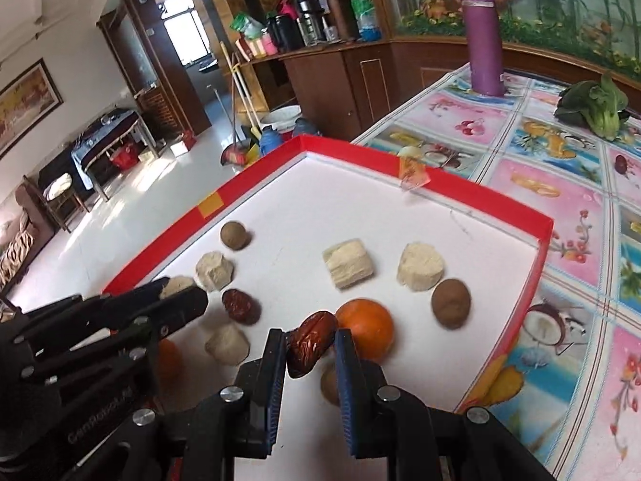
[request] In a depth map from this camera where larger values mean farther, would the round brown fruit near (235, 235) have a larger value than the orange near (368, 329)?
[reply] Yes.
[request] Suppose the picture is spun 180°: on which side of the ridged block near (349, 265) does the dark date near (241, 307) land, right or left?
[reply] Right.
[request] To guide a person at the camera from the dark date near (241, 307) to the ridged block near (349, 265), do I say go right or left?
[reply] Right.
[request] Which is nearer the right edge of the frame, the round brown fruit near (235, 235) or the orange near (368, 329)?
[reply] The orange.
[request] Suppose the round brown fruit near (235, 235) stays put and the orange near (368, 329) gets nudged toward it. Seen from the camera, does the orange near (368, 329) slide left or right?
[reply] Left.
